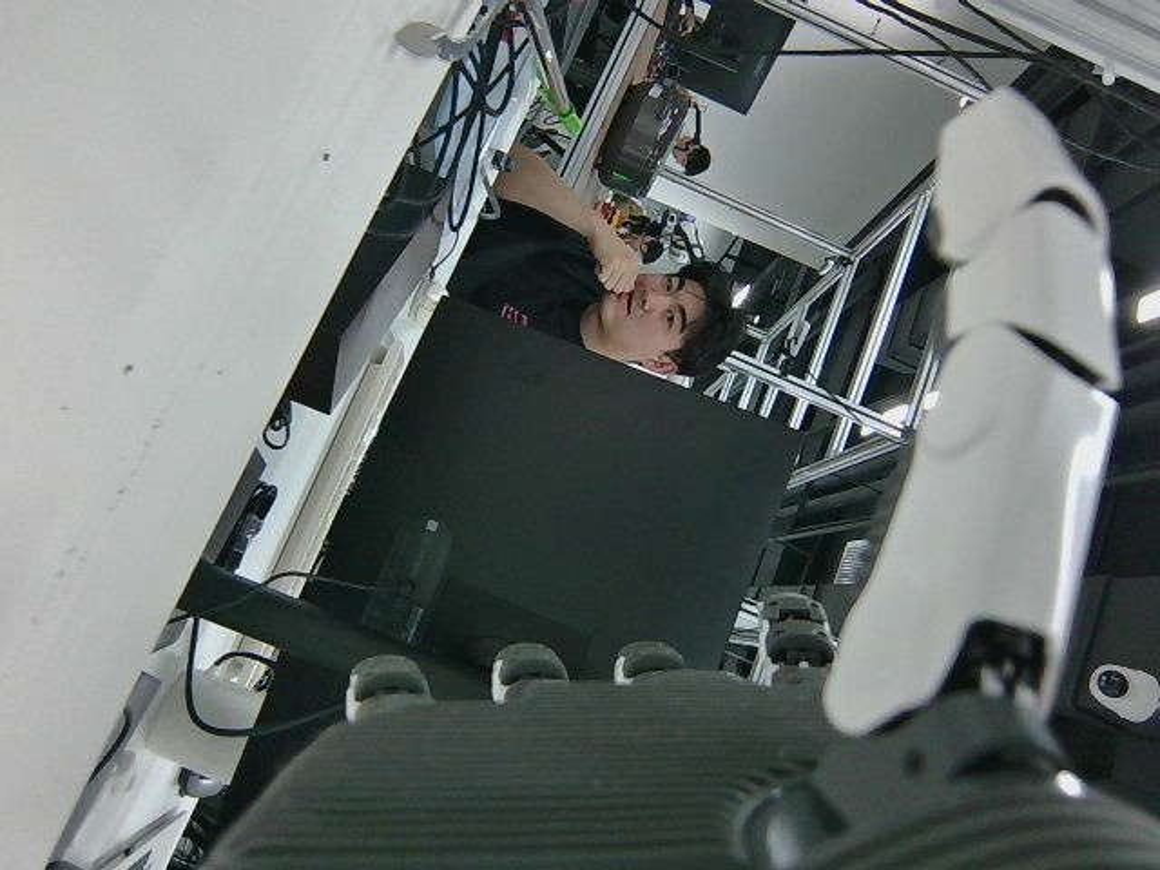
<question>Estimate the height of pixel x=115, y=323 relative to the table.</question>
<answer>0.0 cm.</answer>
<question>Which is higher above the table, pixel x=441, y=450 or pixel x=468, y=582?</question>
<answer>Pixel x=468, y=582.</answer>
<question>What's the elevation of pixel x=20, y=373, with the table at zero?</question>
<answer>0.0 cm.</answer>
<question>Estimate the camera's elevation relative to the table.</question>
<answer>15.0 cm.</answer>
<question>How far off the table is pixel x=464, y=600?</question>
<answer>13.8 cm.</answer>
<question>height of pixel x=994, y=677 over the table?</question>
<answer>19.2 cm.</answer>
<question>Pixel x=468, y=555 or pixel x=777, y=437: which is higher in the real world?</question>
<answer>Pixel x=777, y=437.</answer>
